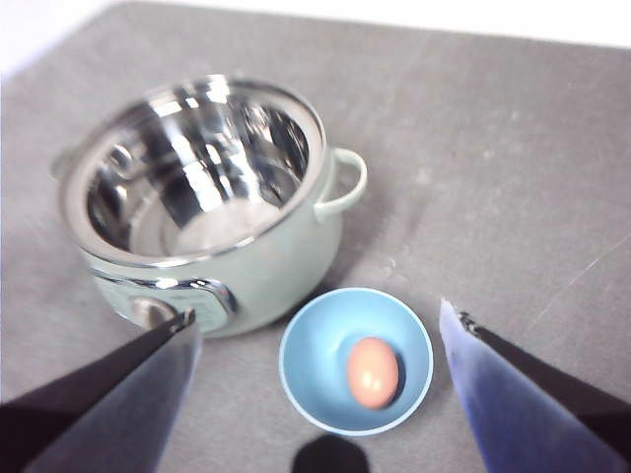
> Is the steamer near column 197, row 197 right of the gripper or left of it?
[A] right [B] left
B
> Move the jaws to point at the plate near column 315, row 365: how far each way?
[A] 6 mm to the left, 173 mm up [B] 6 mm to the left, 173 mm down
B
> Is the egg near column 373, row 371 on the left or right of the gripper as seen in the photo?
[A] right [B] left
A
> Along the approach direction, how far is the steamer near column 197, row 197 past the fingertips?
[A] 565 mm [B] 903 mm [C] 1443 mm [D] 353 mm
D
> How far ahead along the tool axis is the plate near column 315, row 365 from the TCP?
[A] 204 mm [B] 112 mm [C] 372 mm
A
